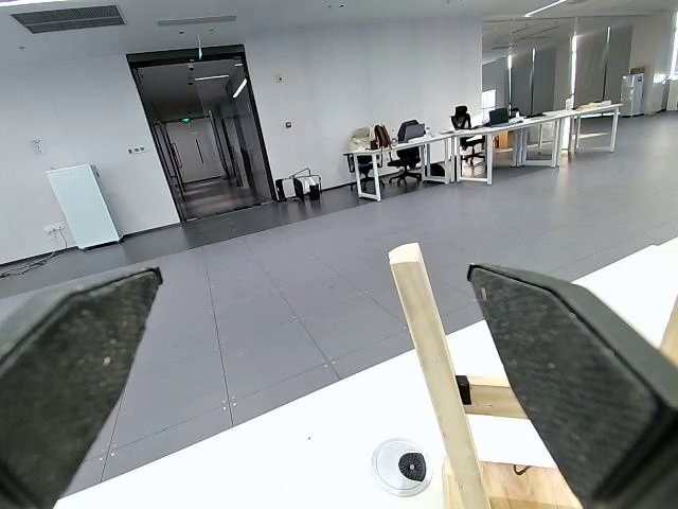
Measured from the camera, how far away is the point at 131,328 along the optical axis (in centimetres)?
8.1

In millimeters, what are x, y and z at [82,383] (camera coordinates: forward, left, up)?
(64, 51, -23)

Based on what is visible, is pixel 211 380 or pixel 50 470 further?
pixel 211 380

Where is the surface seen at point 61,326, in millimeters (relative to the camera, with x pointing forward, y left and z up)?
(61, 52, -11)

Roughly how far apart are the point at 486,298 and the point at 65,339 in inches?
3.85

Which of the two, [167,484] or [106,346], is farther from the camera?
[167,484]

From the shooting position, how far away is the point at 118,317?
0.08 m

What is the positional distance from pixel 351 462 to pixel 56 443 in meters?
0.32

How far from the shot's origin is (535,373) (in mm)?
70

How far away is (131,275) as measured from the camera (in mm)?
83

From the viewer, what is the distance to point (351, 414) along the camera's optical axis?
1.239 feet

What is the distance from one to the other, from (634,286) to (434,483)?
1.616 feet

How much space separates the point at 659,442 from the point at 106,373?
0.10 metres

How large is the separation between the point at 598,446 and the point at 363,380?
394 millimetres

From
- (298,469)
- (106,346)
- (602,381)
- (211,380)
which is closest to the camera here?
(602,381)

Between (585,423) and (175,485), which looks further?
(175,485)

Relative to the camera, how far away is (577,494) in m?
0.06

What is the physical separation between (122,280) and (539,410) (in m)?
0.10

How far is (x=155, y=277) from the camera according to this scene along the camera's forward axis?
0.306 feet

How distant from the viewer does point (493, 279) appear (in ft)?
0.28

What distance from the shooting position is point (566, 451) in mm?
61

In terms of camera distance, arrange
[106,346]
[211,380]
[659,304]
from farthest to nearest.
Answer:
[211,380]
[659,304]
[106,346]

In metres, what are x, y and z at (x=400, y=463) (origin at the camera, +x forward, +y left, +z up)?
(0.312, -0.062, -0.189)
